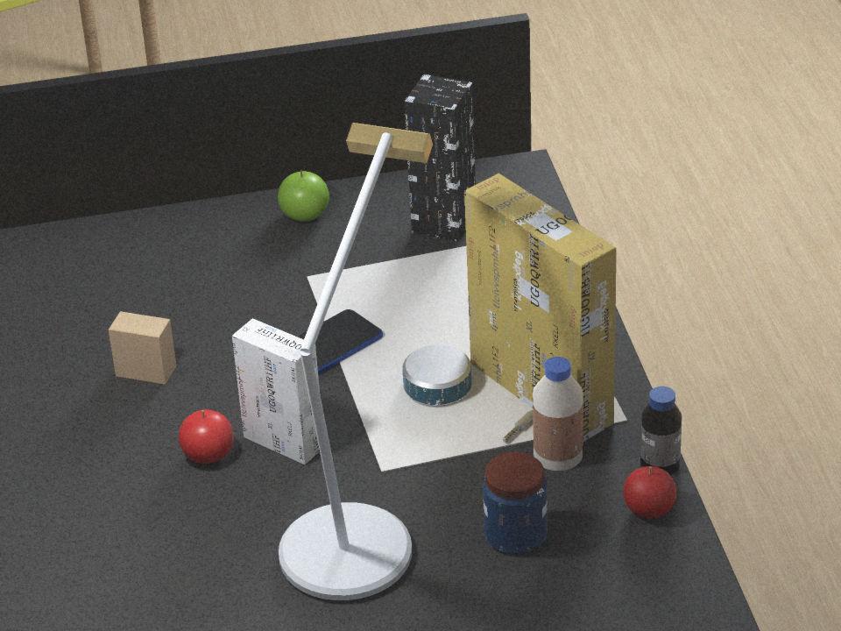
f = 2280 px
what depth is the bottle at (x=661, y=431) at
Approx. 2.6 metres

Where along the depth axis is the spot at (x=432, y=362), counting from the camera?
Approx. 2.8 metres

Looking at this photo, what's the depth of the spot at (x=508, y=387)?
Approx. 2.8 metres

